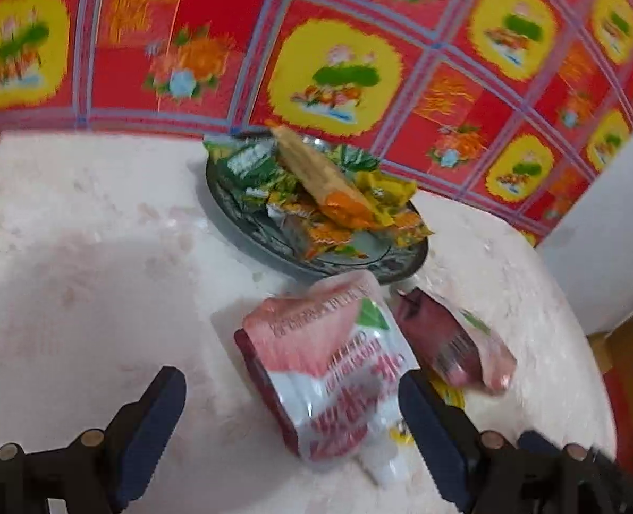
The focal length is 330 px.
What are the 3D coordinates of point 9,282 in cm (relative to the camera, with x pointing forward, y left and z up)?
(11.1, 15.7, -0.9)

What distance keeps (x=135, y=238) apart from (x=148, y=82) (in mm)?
153

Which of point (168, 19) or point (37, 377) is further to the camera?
point (168, 19)

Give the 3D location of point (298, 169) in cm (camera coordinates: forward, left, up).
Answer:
(19.3, 1.0, 5.3)

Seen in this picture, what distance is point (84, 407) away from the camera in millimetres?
97

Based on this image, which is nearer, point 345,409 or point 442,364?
point 345,409

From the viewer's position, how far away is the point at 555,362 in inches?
9.74

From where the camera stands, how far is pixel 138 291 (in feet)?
0.47

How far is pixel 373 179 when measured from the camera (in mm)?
225

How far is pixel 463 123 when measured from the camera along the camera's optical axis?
31.4 cm

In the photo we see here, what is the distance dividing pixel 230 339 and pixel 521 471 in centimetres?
13.2

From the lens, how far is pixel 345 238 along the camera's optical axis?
0.637 ft

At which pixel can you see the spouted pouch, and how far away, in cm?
(330, 378), 12.0 cm

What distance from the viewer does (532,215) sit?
0.46 m

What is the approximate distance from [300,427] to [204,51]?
0.873 feet

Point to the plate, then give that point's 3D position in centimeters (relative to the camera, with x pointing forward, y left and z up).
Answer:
(250, 233), at (17.6, 3.6, 1.3)

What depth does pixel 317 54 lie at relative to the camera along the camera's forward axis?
0.24m

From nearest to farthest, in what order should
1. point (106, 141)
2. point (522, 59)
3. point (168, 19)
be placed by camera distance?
point (168, 19) < point (106, 141) < point (522, 59)
